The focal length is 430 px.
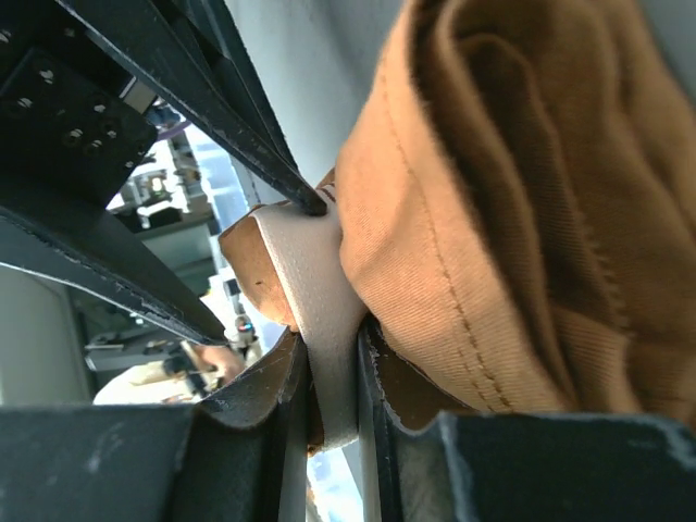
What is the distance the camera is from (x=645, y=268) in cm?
6.1

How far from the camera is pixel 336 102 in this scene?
144 millimetres

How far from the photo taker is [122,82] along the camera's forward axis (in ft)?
0.484

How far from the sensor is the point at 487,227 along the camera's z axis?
0.222ft

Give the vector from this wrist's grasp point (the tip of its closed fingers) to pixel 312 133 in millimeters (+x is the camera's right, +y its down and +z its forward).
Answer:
(-11, -75, 27)

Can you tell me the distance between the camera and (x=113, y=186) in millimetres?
159

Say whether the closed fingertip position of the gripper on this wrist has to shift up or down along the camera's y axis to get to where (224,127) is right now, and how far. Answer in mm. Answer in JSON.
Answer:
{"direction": "up", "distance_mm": 56}

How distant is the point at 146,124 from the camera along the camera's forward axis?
0.157 meters

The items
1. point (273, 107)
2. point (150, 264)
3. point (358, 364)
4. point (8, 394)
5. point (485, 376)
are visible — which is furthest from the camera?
point (8, 394)

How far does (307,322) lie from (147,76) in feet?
0.243

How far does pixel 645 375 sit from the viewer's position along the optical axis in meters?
0.066

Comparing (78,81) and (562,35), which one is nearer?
(562,35)

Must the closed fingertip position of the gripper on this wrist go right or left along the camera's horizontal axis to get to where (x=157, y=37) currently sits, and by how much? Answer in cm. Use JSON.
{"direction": "left", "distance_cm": 4.3}

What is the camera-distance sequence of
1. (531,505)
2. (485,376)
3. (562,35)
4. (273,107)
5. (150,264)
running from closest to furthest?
(531,505)
(562,35)
(485,376)
(150,264)
(273,107)

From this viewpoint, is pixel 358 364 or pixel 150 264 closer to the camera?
pixel 358 364

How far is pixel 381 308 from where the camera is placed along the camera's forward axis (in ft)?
0.326

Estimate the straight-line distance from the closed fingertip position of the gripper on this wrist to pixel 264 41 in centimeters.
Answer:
13.7

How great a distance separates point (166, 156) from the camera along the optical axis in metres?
3.046

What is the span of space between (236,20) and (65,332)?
13.491 ft

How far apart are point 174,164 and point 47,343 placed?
176.1 cm

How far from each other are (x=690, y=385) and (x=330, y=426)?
8.6 centimetres

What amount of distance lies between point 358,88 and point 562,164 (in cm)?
7.6

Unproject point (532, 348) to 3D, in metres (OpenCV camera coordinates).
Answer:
(0.031, 0.014, 0.071)

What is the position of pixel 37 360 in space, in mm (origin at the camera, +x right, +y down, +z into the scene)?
(-2383, 736, 3232)

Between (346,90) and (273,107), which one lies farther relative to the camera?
(273,107)

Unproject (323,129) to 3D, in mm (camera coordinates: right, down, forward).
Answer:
(-9, -51, 163)

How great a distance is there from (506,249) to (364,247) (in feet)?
0.118
